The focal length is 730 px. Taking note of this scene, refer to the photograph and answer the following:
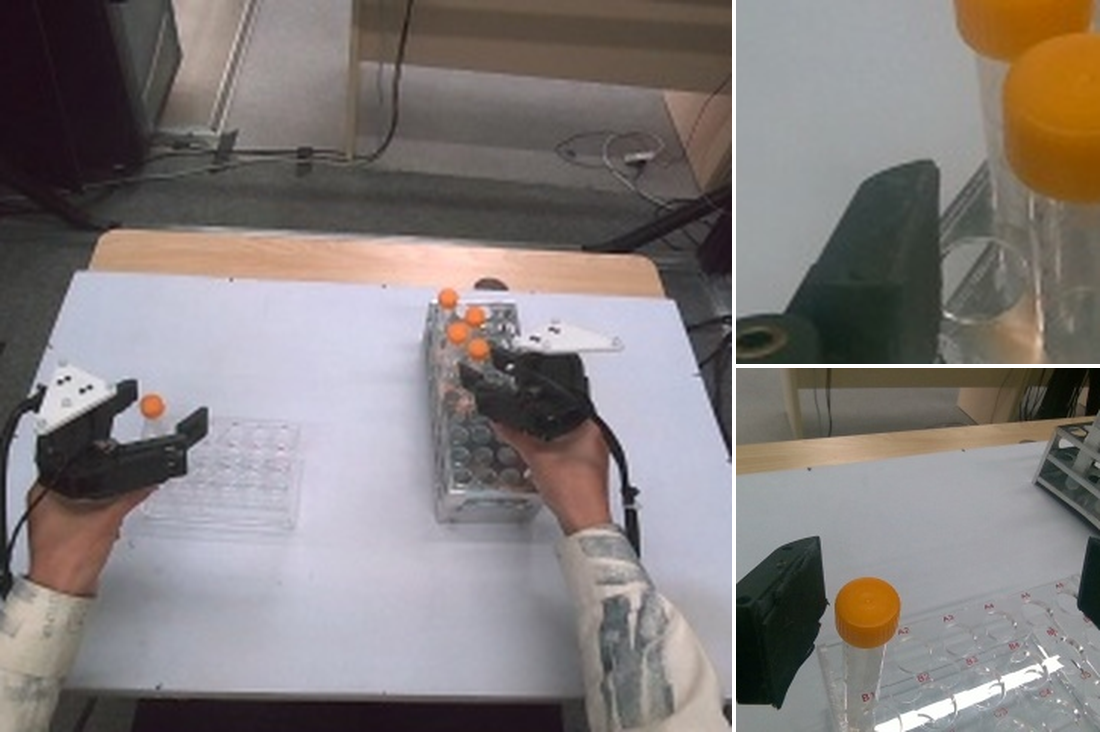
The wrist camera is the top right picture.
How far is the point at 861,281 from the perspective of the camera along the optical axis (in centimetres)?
7.8

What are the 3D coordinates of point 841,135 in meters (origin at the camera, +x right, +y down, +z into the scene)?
(-0.027, -0.017, 0.273)

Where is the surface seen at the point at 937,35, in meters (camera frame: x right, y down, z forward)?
(0.009, -0.060, 0.305)

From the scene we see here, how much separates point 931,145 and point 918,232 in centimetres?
17.4

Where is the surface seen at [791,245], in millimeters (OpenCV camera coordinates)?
(-40, 21, 242)

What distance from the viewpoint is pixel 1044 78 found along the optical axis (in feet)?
0.288

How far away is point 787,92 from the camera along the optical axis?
292 millimetres

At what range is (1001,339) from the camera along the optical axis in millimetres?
127

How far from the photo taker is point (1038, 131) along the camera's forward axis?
3.32 inches

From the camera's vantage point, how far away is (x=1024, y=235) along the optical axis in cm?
14.3

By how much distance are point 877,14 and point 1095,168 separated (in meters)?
0.247

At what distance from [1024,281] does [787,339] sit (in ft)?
0.227

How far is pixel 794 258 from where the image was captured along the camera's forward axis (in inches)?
9.38

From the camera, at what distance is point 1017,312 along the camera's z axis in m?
0.131

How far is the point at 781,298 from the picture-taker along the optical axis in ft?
0.750

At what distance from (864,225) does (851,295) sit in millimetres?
15
